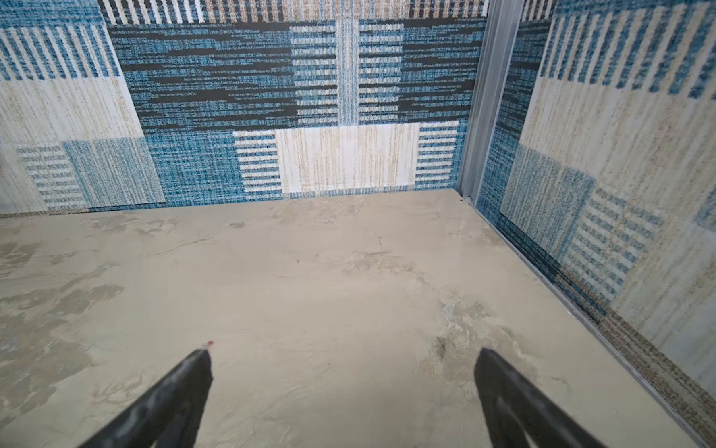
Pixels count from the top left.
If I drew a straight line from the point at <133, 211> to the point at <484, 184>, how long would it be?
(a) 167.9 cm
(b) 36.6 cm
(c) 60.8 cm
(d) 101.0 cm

c

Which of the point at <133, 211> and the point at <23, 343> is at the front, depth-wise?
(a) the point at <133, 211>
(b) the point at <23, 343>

b

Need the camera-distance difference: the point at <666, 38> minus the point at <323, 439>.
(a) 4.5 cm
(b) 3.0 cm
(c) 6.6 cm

a

